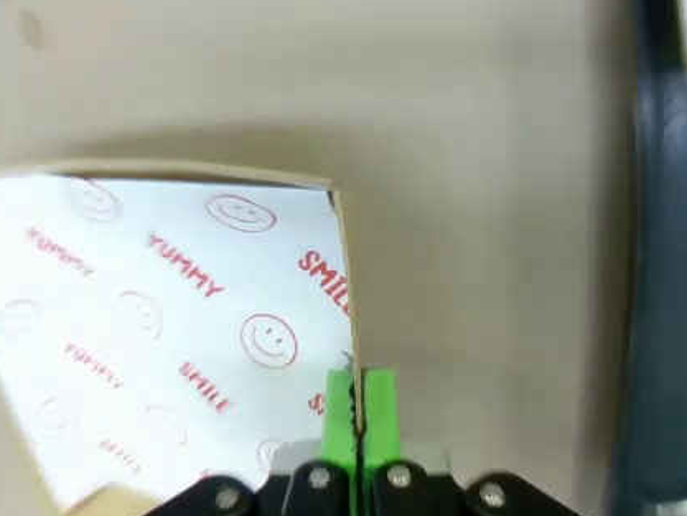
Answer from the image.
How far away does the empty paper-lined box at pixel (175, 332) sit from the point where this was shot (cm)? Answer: I'd estimate 16.0 centimeters.
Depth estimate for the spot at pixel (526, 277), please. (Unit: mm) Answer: That's 217 millimeters.
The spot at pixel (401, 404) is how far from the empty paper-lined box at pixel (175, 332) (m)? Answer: It comes to 0.111 meters.
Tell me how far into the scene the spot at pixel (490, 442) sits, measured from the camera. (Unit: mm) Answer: It's roughly 239 millimeters from the lens.
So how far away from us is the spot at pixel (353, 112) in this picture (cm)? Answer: It's about 20.6 centimeters away.
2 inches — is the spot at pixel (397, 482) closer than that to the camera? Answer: No.
